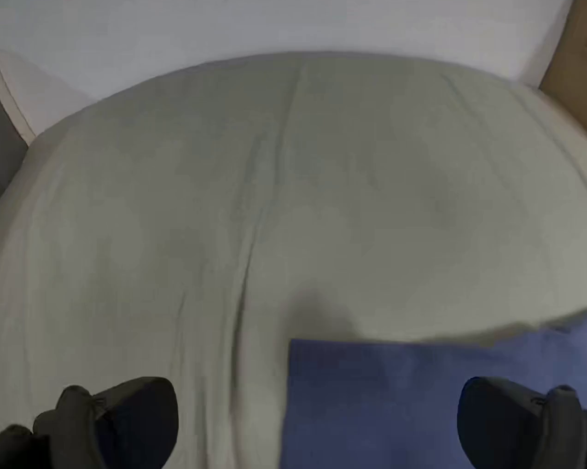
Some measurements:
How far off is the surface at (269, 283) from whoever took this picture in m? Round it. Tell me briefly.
The surface at (269, 283) sits about 0.17 meters away.
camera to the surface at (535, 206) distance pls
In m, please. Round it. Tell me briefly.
Around 0.20 meters.
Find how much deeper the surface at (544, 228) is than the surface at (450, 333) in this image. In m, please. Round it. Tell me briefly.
Something like 0.04 meters.
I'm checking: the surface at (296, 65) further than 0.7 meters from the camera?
No
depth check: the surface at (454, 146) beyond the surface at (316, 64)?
No
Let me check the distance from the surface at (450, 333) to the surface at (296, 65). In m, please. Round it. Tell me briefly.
Looks like 0.45 meters.
